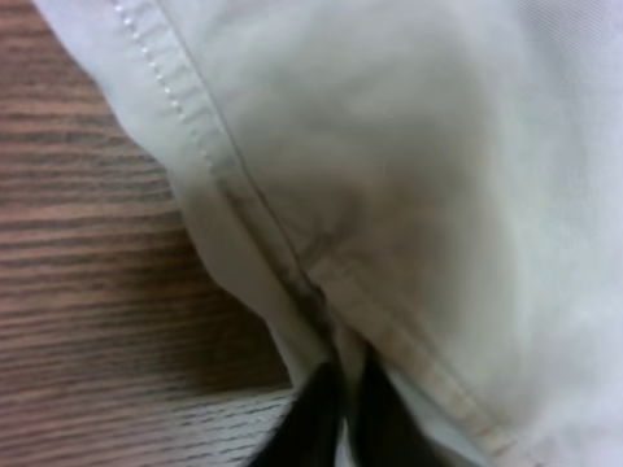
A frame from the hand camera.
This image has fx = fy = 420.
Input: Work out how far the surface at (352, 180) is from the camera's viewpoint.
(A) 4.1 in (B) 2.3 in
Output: (A) 4.1 in
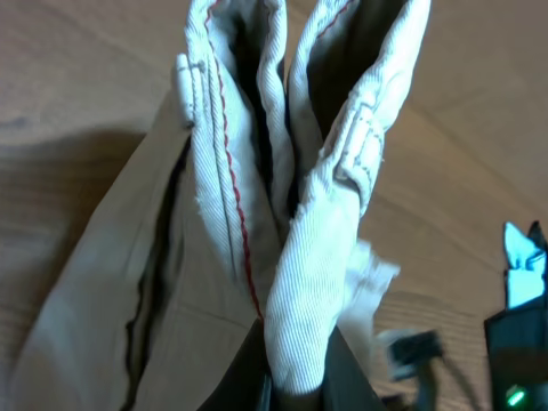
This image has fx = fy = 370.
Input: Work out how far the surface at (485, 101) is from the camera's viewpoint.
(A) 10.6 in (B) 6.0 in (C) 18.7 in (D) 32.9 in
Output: (C) 18.7 in
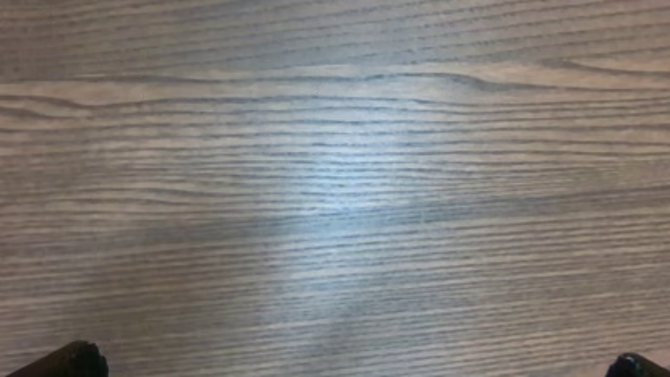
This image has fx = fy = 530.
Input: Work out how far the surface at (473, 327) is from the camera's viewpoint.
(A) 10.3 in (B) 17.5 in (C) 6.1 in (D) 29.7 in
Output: (A) 10.3 in
